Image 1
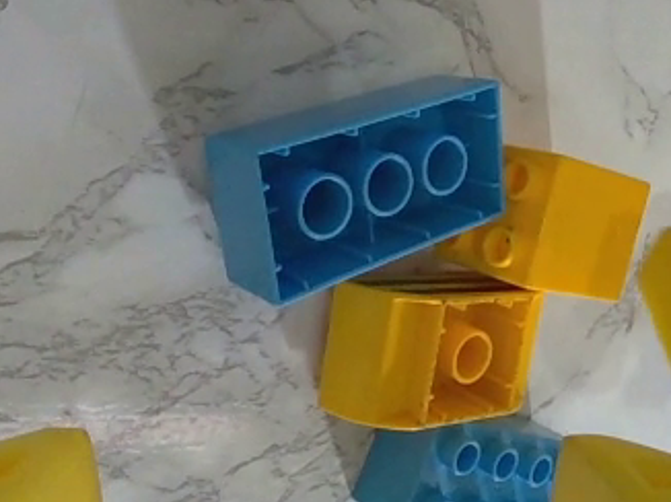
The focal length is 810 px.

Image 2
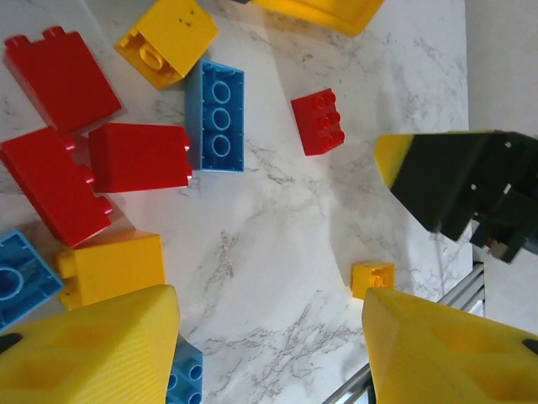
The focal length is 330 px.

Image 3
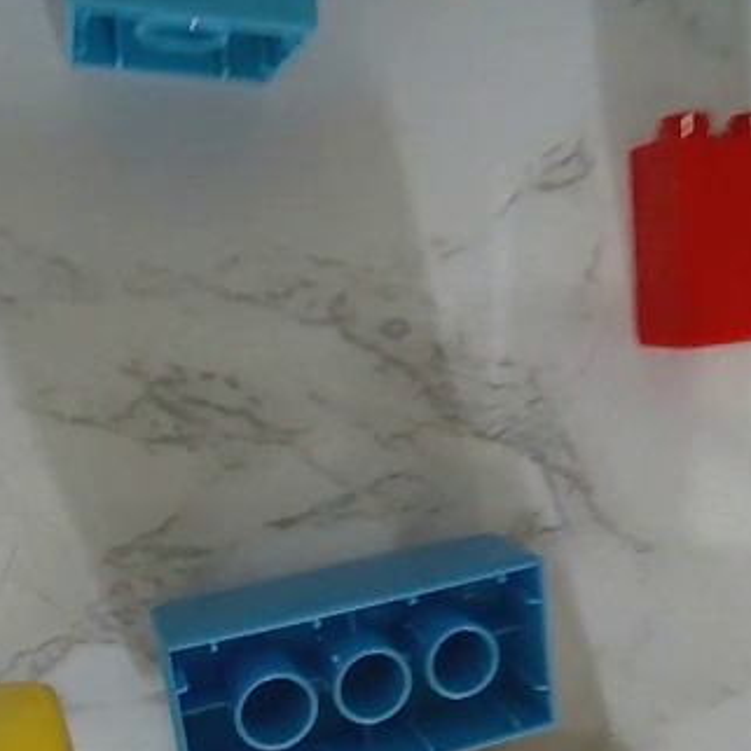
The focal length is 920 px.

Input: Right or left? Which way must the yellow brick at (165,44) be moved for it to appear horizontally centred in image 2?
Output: right
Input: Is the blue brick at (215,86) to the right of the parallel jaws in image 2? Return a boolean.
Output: false
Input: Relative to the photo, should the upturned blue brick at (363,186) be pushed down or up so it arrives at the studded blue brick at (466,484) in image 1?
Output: down
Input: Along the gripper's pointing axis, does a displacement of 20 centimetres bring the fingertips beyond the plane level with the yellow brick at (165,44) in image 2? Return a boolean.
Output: true
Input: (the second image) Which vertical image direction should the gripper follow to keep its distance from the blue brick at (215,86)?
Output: down
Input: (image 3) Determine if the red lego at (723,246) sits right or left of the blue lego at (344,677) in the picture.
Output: right
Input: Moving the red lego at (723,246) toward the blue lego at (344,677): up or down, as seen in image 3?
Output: down
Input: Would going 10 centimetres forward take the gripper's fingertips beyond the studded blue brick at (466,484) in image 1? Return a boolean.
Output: true
